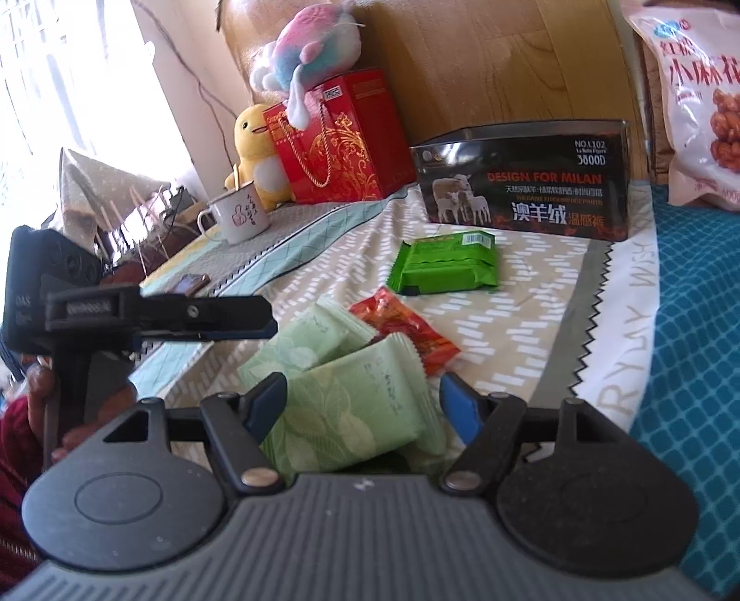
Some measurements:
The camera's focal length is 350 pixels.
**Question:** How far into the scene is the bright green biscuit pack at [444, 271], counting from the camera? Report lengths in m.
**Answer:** ~0.226 m.

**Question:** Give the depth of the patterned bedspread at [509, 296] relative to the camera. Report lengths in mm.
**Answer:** ~204 mm.

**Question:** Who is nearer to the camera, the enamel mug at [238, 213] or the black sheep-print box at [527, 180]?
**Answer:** The black sheep-print box.

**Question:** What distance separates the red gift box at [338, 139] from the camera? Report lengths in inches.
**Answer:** ~18.5 in.

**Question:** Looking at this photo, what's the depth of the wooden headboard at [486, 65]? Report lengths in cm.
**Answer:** ~35.3 cm.

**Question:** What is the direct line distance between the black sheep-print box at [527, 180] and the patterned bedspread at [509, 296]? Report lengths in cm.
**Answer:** ~10.6 cm.

